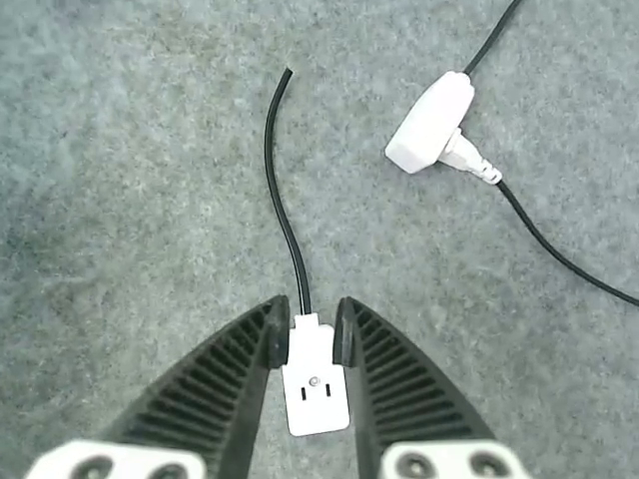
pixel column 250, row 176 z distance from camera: 23.5 cm
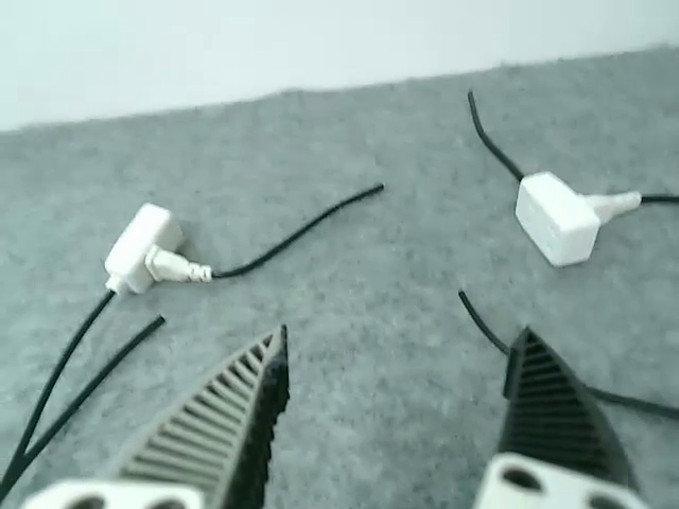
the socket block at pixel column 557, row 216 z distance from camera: 24.4 cm
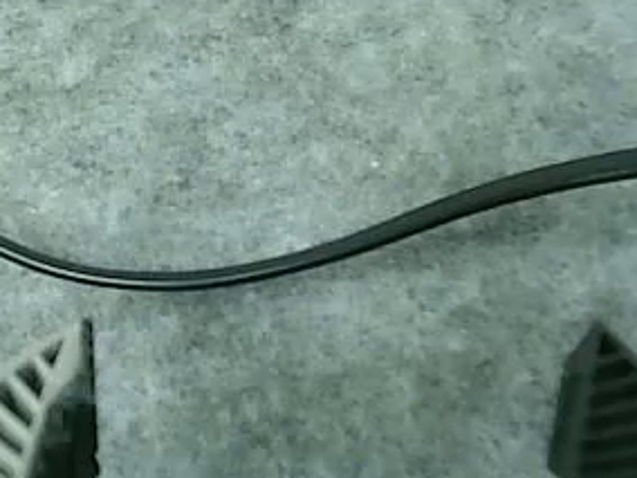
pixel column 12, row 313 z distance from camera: 17.9 cm
